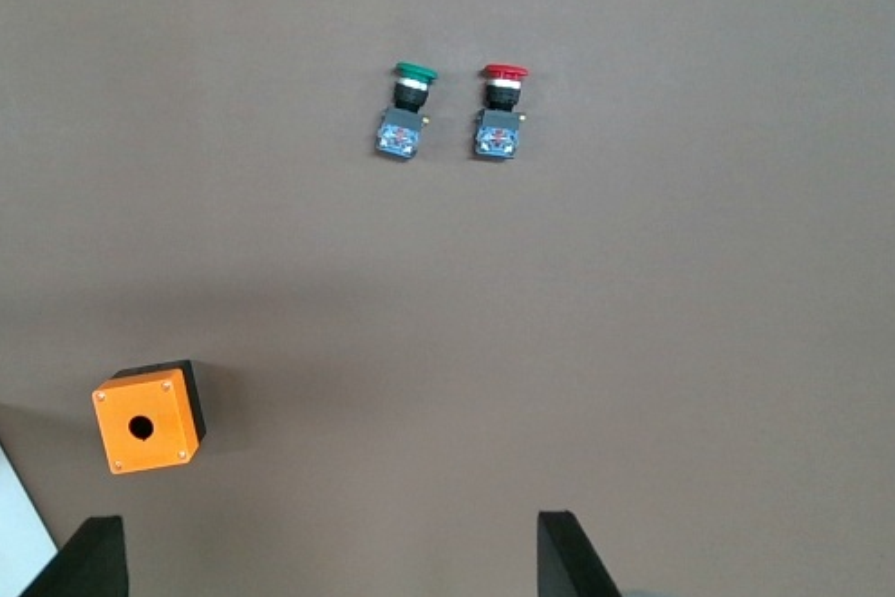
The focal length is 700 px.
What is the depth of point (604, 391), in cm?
67.1
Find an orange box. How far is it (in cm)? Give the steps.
Location: (150, 422)
Endpoints: (140, 368), (159, 466)
Apparent size = sqrt((159 - 140)^2 + (466 - 368)^2) = 100 px
Actual size: about 8.8 cm
Depth = focal length * actual size / apparent size = 700 * 8.8 / 100 = 61.6 cm
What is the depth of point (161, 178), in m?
0.639
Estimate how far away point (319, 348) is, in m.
0.664
